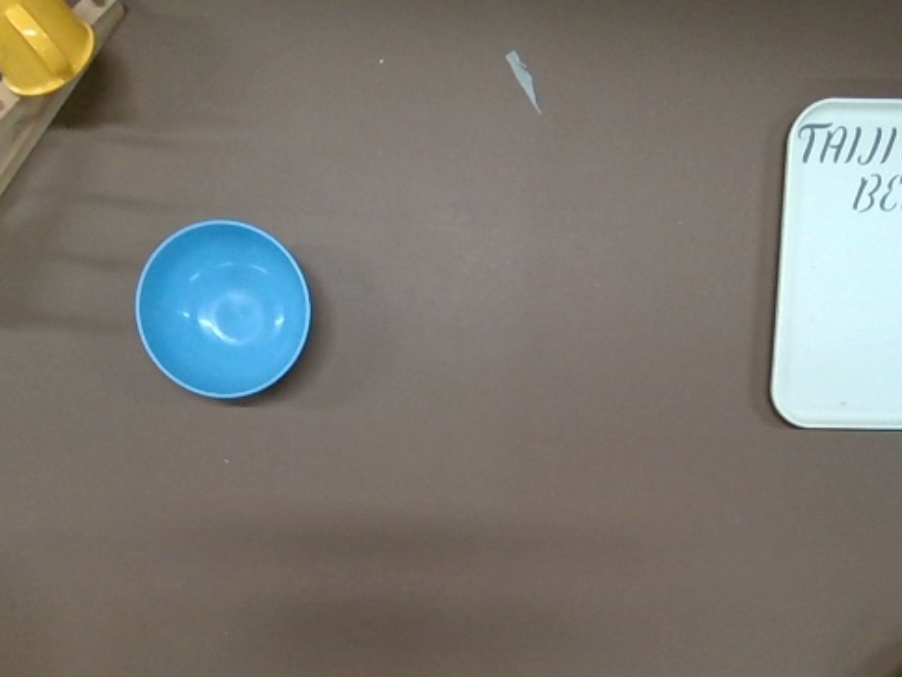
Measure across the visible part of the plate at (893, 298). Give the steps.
True size: about 26.8 cm
Opposite edges: (891, 101), (891, 428)
Size in the image = 428 - 101 = 327 px
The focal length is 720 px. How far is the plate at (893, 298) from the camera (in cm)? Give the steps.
Depth = focal length * true size / size in the image = 720 * 26.8 / 327 = 59.0 cm
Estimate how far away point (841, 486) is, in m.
0.618
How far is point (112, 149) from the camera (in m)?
0.591
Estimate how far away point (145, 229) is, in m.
0.598
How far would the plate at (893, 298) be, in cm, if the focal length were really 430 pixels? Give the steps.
Depth = focal length * true size / size in the image = 430 * 26.8 / 327 = 35.2 cm
